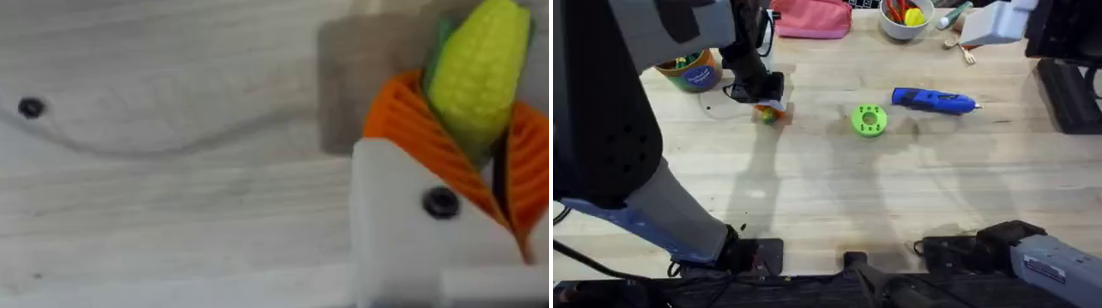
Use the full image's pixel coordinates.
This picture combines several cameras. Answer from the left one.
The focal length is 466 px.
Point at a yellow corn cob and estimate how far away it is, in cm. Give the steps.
Position in the image: (482, 72)
Edges: (438, 55), (516, 90)
Size in pixels = √((516 − 438)² + (90 − 55)²) = 85 px
Actual size ≈ 3.2 cm
Distance from the camera = focal length × actual size ÷ size in pixels = 466 × 3.2 ÷ 85 = 17.5 cm
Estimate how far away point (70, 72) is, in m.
0.19
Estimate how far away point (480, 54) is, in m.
0.17
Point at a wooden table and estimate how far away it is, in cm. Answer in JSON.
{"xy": [167, 25], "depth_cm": 18.0}
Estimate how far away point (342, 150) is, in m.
0.21
